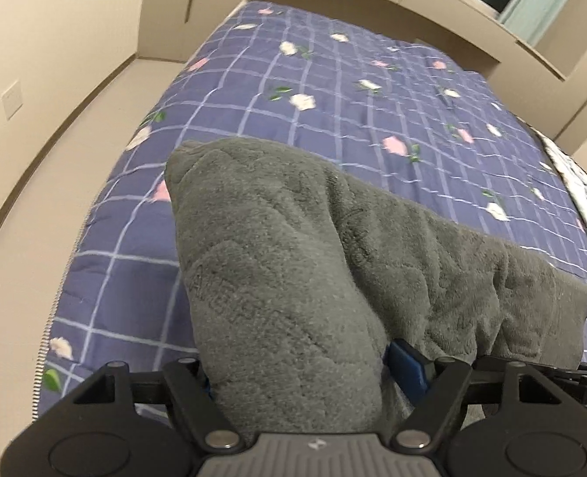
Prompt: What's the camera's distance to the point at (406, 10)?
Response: Approximately 52.8 inches

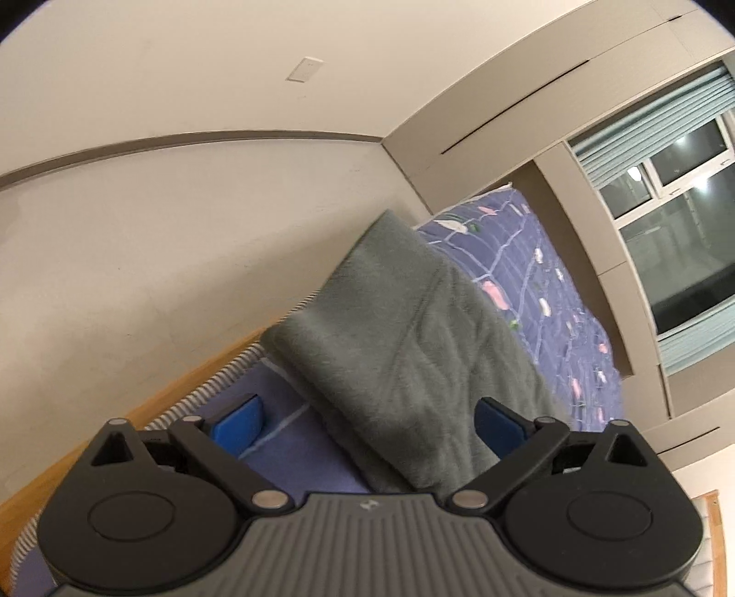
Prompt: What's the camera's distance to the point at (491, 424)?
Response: Approximately 4.9 inches

